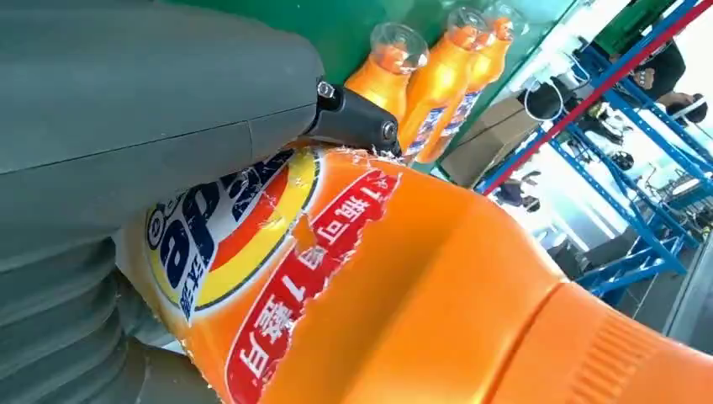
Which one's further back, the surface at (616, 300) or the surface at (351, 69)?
That would be the surface at (616, 300).
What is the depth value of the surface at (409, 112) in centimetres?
That's 49.1 cm.
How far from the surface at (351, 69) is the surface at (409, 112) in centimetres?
About 12.0 cm apart.
